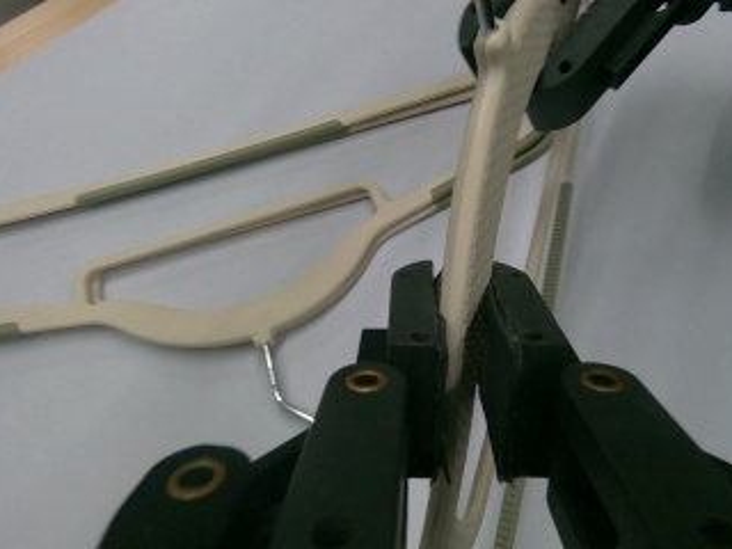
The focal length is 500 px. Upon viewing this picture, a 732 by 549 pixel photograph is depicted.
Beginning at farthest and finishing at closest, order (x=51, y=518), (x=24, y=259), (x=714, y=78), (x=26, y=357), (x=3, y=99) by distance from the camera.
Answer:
(x=3, y=99), (x=714, y=78), (x=24, y=259), (x=26, y=357), (x=51, y=518)

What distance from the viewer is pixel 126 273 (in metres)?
0.26

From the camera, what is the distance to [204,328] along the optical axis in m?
0.23

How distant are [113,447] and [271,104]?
21.5cm

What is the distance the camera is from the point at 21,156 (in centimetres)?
31.0

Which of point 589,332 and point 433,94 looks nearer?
point 589,332

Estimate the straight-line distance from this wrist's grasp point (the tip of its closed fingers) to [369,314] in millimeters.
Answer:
121

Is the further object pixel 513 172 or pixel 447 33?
pixel 447 33

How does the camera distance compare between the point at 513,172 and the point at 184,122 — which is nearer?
the point at 513,172

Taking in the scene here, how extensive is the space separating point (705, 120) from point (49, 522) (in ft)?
1.26

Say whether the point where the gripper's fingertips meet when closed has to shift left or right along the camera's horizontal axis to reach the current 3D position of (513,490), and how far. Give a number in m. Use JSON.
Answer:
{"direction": "right", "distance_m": 0.038}

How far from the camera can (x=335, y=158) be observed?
290mm

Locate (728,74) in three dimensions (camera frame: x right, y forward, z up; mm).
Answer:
(236, 303, 131)

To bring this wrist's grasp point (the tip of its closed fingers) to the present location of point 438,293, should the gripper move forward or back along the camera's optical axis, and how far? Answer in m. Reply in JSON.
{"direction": "back", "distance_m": 0.017}

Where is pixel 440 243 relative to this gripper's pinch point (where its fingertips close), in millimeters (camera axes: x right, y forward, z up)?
(19, 138, 23)

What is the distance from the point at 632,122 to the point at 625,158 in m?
0.03

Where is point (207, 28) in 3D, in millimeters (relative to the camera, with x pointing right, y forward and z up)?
(-115, 372, 180)

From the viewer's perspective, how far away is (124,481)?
0.20 meters

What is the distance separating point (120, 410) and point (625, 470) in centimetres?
21.4

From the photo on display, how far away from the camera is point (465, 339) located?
89 millimetres

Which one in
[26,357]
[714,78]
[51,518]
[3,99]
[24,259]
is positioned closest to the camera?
[51,518]

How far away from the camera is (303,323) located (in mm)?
233

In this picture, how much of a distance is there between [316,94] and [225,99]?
0.06 metres

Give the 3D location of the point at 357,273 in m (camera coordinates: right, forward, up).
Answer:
(-0.003, 0.244, 0.001)

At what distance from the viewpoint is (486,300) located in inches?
3.66

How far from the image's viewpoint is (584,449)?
6.1 cm

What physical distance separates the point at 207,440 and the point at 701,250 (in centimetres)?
24.7
